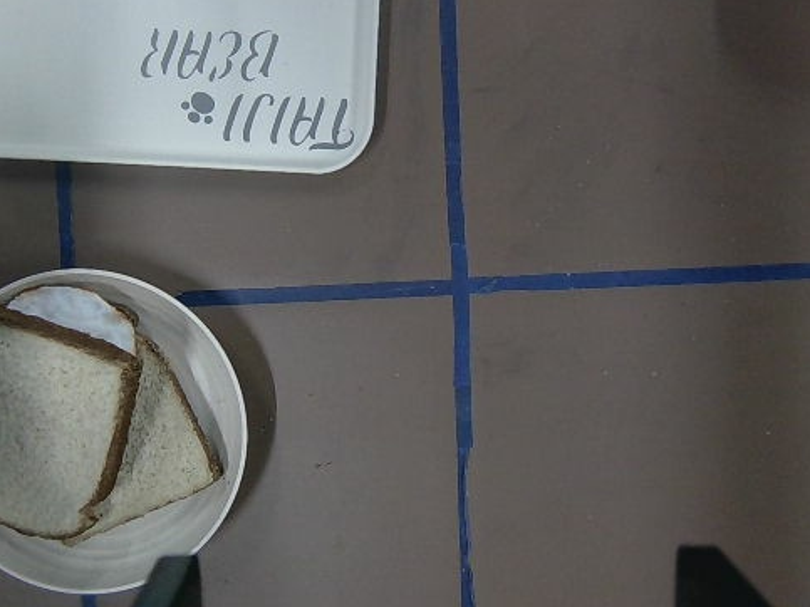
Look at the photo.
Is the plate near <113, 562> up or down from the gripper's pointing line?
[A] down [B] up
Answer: A
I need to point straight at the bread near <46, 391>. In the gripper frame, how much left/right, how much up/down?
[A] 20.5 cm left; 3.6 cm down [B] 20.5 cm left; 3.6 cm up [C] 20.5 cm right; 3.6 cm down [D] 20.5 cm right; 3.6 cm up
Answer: A
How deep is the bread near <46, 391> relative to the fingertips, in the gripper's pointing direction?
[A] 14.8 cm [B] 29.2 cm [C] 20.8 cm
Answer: B
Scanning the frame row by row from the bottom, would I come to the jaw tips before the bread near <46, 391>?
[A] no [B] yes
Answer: B
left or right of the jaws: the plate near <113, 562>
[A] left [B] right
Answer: A
